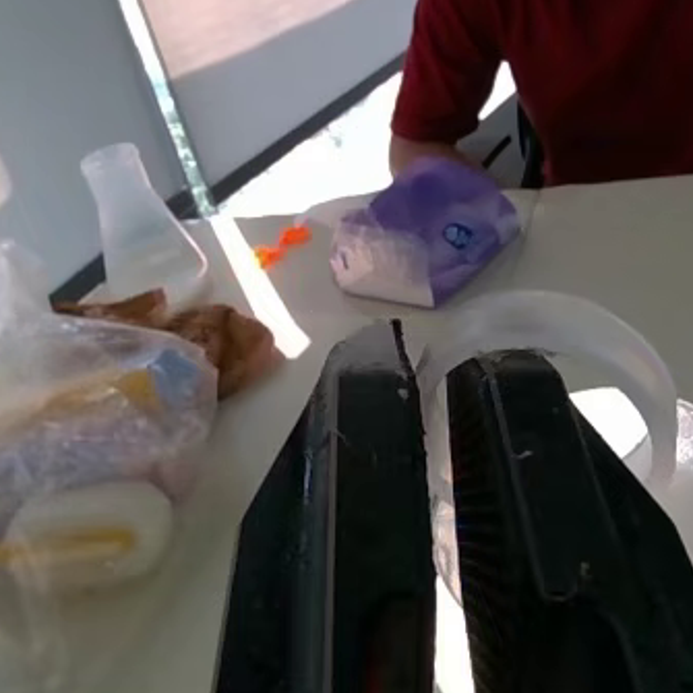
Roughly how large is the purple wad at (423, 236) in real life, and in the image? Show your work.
Physical size ~ 14.0 cm
Endpoints: (350, 292), (493, 184)
Size in the image = sqrt((493 - 350)**2 + (292 - 184)**2) = 179 px
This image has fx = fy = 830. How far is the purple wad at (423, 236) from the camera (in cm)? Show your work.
Distance = focal length * physical size / size in the image = 830 * 14.0 / 179 = 64.9 cm
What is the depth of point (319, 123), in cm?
135.8
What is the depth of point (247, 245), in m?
0.765
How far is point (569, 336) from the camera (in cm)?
9.3
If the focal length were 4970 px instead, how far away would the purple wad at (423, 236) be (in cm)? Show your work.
Distance = focal length * physical size / size in the image = 4970 * 14.0 / 179 = 388.7 cm
